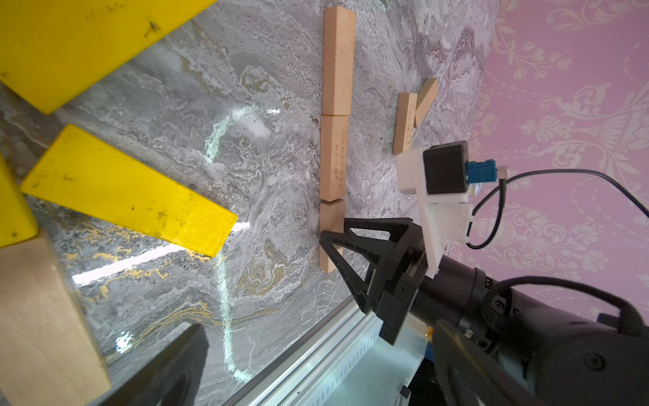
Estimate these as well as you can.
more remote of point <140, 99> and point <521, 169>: Point <521, 169>
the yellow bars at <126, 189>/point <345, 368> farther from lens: Point <345, 368>
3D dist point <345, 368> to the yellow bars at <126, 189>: 40.8 cm
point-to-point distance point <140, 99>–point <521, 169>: 79.1 cm
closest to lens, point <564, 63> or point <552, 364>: Point <552, 364>
